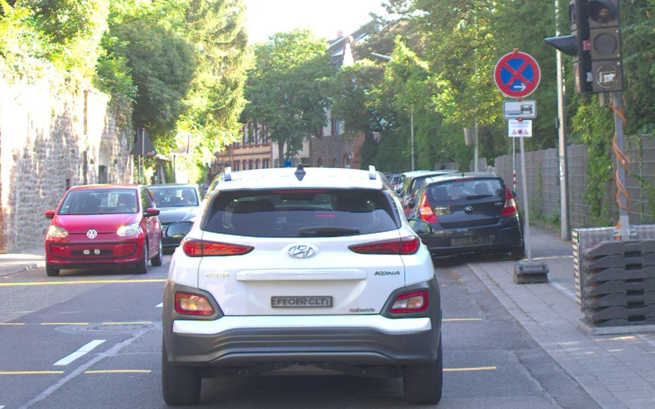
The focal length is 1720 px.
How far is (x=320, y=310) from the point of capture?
1034 centimetres

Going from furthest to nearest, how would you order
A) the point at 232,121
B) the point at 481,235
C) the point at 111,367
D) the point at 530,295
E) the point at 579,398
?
the point at 232,121 > the point at 481,235 > the point at 530,295 > the point at 111,367 > the point at 579,398

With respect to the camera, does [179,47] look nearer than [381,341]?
No

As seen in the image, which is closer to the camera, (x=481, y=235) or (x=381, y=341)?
(x=381, y=341)

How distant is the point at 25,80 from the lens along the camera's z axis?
35.3 m

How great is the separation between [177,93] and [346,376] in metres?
43.1

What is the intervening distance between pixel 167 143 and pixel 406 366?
152 feet

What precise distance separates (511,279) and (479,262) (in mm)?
4547

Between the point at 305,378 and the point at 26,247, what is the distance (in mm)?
24919

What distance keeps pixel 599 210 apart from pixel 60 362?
2173 cm

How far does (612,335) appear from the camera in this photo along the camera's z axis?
1488 centimetres

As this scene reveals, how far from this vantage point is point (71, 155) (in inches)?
1559

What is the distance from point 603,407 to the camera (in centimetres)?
1101

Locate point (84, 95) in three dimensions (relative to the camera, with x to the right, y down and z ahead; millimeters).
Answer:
(-5847, -2598, 41171)

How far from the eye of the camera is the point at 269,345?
33.7ft

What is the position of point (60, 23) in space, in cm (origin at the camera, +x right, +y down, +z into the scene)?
(-619, -419, 3980)

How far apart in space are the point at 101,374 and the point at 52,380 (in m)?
0.44

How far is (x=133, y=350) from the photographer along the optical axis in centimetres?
1504

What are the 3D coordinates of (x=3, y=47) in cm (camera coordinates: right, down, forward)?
(-683, -329, 3612)

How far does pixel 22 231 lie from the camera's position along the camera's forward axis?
35.0m

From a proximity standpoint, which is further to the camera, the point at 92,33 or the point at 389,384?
the point at 92,33

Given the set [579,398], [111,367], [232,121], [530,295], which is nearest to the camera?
[579,398]

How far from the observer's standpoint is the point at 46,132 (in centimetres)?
3686
